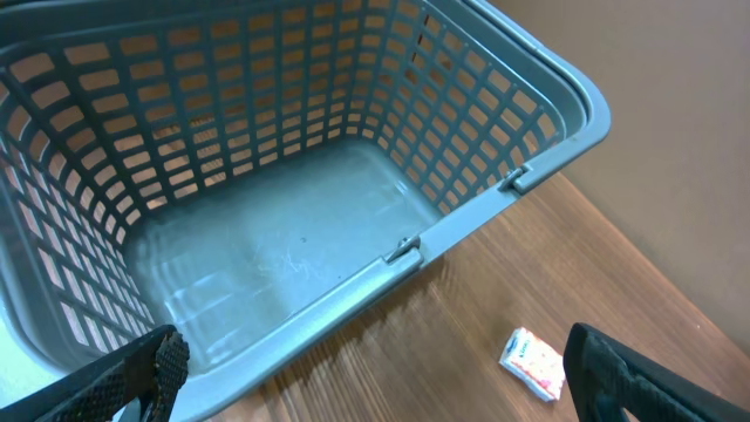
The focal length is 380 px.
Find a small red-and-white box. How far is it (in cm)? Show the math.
Location: (533, 363)
Edge pixels: (522, 382), (551, 347)
Size in the image = sqrt((551 - 522)**2 + (382 - 347)**2) = 45 px
True size ~ 5.7 cm
Depth = focal length * true size / size in the image = 380 * 5.7 / 45 = 48.1 cm
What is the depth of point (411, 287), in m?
0.501
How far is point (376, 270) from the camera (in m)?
0.185
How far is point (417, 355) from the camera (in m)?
0.451
